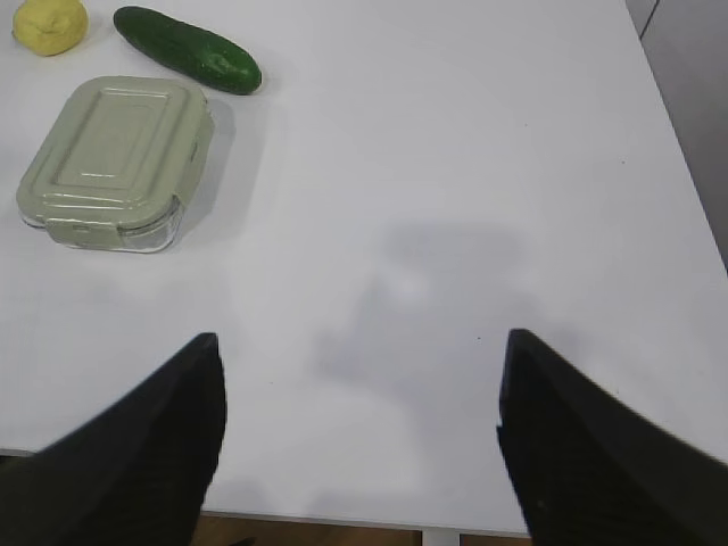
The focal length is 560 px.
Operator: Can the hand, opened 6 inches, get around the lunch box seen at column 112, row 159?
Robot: Yes
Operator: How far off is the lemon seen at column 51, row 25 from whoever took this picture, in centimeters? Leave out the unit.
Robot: 51.5
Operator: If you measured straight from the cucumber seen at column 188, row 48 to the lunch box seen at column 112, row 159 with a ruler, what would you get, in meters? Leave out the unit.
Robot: 0.166
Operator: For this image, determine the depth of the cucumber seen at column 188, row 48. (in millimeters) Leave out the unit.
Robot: 496
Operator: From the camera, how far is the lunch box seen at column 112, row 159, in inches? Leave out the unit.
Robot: 15.0
